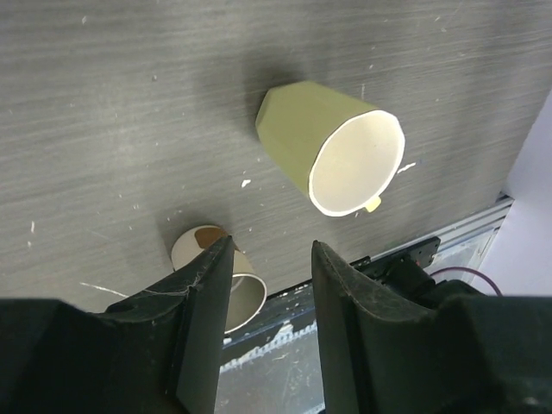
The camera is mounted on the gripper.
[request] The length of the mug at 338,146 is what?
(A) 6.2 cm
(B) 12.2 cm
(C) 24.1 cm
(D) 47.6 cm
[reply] (B)
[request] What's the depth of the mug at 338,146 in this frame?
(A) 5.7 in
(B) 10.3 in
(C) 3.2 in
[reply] (B)
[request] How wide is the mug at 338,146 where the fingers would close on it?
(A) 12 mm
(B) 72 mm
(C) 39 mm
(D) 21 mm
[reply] (B)
